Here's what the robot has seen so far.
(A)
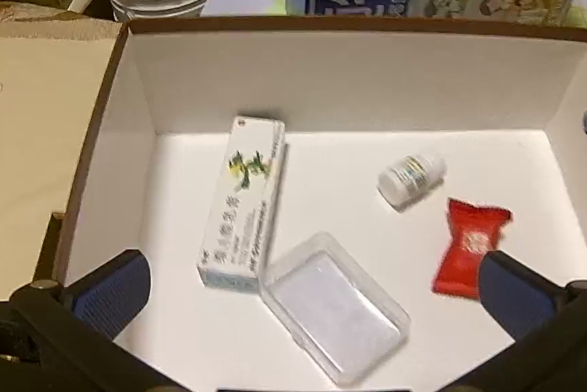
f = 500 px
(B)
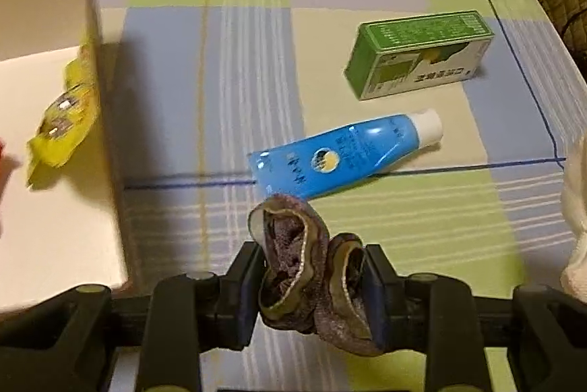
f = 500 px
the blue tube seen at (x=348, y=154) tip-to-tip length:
0.140 m
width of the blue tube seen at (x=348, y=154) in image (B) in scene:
0.043 m
